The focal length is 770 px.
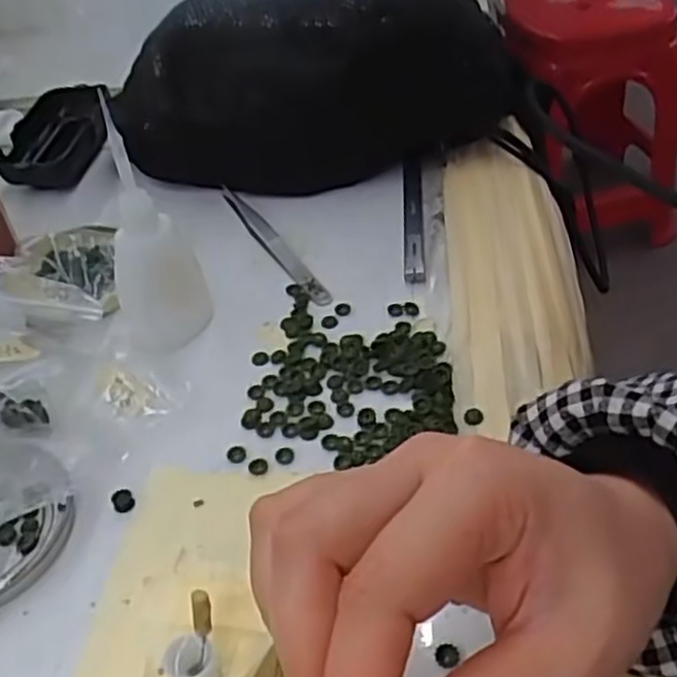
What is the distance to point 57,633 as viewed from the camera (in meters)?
0.29

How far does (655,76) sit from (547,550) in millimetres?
1475

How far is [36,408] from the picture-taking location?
35.5 centimetres

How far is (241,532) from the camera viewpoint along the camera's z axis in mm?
311

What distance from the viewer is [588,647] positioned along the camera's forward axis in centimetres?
17.9

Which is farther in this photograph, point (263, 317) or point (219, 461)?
point (263, 317)

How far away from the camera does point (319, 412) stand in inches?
13.73

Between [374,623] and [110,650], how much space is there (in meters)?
0.15

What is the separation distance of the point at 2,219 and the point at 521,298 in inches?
11.32

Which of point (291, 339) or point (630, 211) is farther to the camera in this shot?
point (630, 211)

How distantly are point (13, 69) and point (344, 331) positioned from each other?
1.683 ft

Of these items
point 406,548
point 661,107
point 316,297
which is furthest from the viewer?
point 661,107

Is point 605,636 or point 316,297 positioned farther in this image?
point 316,297

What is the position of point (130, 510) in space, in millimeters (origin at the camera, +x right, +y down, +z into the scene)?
(-86, 71, 321)

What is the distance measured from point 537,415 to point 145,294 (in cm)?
19.2

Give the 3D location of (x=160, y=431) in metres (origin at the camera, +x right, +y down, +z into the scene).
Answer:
(-0.079, 0.041, 0.345)

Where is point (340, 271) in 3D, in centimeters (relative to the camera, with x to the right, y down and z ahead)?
(0.1, -3.7, 42.2)

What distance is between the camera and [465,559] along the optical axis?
0.17m

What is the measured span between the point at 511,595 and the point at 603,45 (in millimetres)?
1421

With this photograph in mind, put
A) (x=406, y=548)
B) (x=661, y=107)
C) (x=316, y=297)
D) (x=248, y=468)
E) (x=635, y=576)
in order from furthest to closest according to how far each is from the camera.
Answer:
(x=661, y=107) → (x=316, y=297) → (x=248, y=468) → (x=635, y=576) → (x=406, y=548)

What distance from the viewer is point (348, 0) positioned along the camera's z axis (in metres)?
0.43

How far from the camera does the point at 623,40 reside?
4.562 ft

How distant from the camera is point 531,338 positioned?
36.3 centimetres
